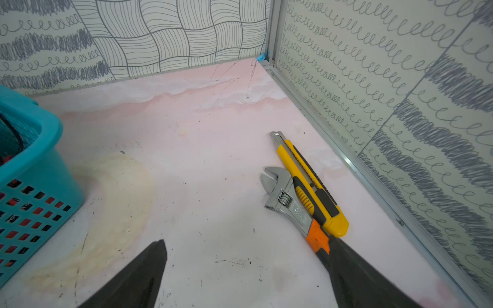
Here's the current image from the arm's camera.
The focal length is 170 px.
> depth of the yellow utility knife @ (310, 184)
22.5 centimetres
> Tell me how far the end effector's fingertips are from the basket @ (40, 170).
18.8 centimetres
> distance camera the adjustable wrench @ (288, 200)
21.7 centimetres
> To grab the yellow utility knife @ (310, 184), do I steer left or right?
right
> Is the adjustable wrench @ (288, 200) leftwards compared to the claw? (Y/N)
N
